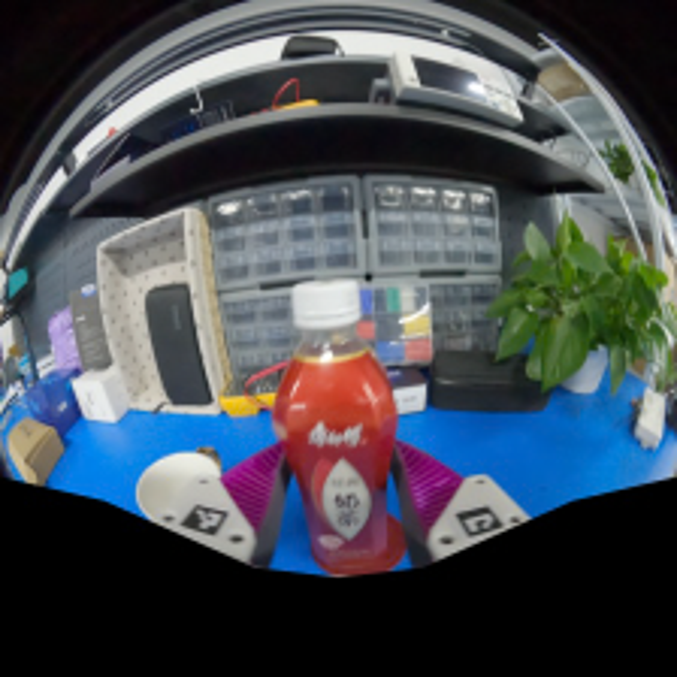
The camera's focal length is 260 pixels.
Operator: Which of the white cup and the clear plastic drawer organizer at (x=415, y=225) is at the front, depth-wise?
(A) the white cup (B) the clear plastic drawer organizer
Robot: A
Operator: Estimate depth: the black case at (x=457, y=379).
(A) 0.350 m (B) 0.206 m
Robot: A
